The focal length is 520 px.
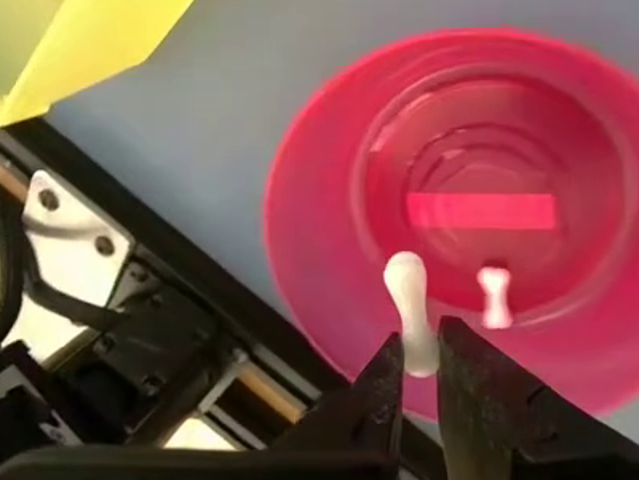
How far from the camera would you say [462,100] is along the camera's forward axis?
0.526 feet

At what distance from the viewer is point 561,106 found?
5.92 inches

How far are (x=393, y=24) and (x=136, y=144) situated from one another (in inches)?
4.81

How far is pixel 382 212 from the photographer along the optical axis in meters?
0.188

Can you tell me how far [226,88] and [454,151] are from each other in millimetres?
88

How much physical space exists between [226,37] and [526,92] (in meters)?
0.104

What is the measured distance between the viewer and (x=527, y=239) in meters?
0.171

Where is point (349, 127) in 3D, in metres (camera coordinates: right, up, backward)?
(0.010, 0.037, -0.170)

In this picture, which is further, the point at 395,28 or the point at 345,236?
the point at 345,236

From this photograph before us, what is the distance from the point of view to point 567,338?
16.5cm

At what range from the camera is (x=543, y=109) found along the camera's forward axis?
0.152m

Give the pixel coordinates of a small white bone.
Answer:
[408,303]

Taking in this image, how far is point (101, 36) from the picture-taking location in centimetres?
14.4

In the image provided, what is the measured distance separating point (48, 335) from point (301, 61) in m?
0.199

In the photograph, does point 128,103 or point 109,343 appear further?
point 128,103

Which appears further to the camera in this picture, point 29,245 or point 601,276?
point 29,245

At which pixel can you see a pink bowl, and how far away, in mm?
(635, 172), 150 mm

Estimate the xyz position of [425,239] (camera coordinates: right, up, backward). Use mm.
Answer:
(39, 0, -187)

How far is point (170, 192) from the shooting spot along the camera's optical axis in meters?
0.231
